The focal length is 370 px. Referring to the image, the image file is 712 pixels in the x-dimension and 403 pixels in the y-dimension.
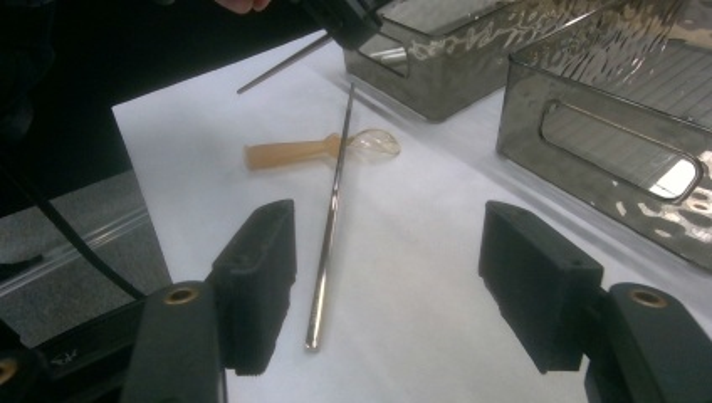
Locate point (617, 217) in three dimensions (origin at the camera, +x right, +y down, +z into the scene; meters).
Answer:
(0.158, 0.009, 0.219)

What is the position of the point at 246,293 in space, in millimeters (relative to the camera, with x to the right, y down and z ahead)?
(-21, 17, 68)

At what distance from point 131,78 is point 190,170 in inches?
38.58

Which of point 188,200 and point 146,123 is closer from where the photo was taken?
point 188,200

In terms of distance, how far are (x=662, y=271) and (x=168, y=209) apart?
1.081 feet

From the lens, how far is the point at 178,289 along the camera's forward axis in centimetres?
6.6

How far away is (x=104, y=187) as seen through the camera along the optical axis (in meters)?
1.389

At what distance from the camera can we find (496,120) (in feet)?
1.023

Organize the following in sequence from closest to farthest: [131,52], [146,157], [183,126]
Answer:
[146,157]
[183,126]
[131,52]

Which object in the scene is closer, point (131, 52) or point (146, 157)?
point (146, 157)

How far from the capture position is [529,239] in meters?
0.080

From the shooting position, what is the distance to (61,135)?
44.58 inches

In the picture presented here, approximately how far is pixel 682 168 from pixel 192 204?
347mm

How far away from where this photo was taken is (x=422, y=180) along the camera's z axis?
10.70 inches

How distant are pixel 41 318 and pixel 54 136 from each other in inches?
21.47

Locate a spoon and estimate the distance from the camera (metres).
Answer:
(311, 151), 0.299 metres

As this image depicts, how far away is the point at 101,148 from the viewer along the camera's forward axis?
3.908 ft

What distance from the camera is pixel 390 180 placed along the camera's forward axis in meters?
0.276
